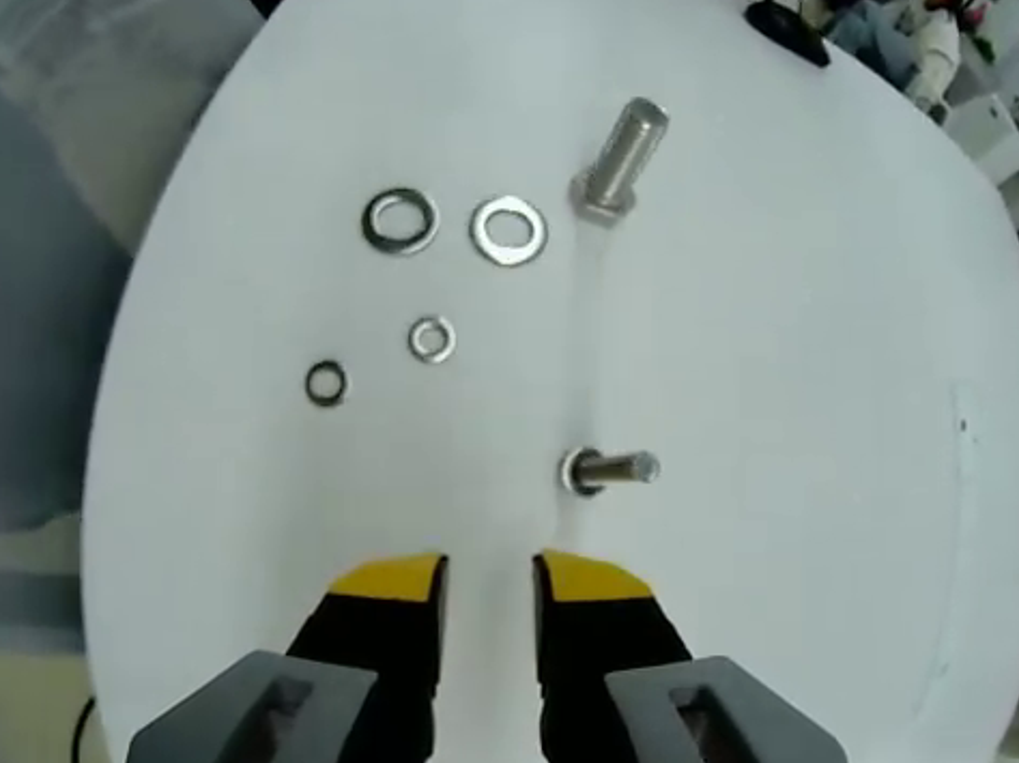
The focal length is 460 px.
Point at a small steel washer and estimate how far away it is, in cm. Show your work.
Pixel: (383, 200)
Endpoints: (362, 221), (437, 221)
Apparent size = 437 - 362 = 75 px
Actual size ≈ 3.4 cm
Depth = focal length * actual size / apparent size = 460 * 3.4 / 75 = 20.9 cm
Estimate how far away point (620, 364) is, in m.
0.190
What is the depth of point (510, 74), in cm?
23.5
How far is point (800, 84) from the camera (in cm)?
28.2
